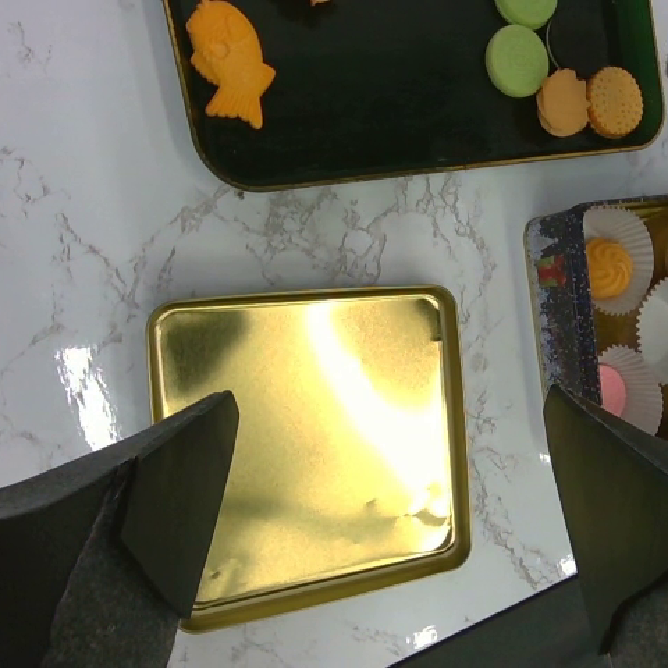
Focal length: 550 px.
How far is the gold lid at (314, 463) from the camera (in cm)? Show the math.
Physical size ≈ 17.6 cm
Edges: (296, 292), (330, 600)
Size in the image = √((330 - 296)² + (600 - 292)²) = 310 px
Depth = focal length × physical size / size in the image = 550 × 17.6 / 310 = 31.2 cm
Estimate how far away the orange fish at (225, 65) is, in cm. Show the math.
Physical size ≈ 3.3 cm
Edges: (201, 73), (262, 55)
Size in the image = √((262 - 201)² + (73 - 55)²) = 64 px
Depth = focal length × physical size / size in the image = 550 × 3.3 / 64 = 28.4 cm
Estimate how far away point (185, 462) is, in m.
0.114
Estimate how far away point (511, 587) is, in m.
0.368
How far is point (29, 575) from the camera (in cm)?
6.6
